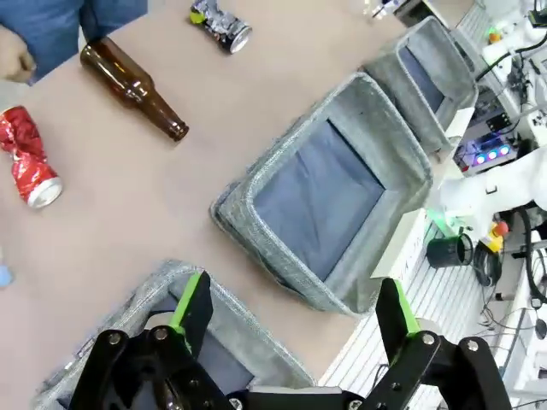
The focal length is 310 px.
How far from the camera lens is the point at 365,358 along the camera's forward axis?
59.6 cm

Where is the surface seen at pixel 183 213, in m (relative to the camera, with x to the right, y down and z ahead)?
(-0.115, 0.005, 0.384)

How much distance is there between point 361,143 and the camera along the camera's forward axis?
0.495 meters

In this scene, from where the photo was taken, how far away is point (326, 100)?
1.217 ft

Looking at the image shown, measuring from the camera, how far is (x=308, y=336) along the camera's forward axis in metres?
0.418

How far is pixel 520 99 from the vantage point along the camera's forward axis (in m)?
1.355

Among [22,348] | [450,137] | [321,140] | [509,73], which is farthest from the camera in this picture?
[509,73]

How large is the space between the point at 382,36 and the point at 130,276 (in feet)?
2.331

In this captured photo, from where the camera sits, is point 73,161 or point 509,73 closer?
point 73,161

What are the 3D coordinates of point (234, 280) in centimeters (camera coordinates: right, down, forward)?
(-5.0, 9.2, 39.3)

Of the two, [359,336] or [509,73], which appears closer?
[359,336]

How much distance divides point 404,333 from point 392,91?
50.9cm

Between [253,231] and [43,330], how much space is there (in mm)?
294

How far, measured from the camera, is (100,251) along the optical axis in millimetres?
335

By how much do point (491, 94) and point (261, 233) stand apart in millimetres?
1851

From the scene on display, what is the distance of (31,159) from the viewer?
277 mm

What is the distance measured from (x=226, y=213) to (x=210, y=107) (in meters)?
0.171

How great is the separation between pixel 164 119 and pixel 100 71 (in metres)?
0.115

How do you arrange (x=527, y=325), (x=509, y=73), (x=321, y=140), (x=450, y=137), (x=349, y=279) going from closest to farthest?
(x=349, y=279) → (x=321, y=140) → (x=450, y=137) → (x=527, y=325) → (x=509, y=73)

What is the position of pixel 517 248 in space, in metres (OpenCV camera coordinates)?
(2.268, 0.359, 2.235)

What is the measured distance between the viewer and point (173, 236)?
1.227ft

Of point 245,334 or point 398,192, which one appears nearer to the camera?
point 245,334

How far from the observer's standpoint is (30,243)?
11.76 inches
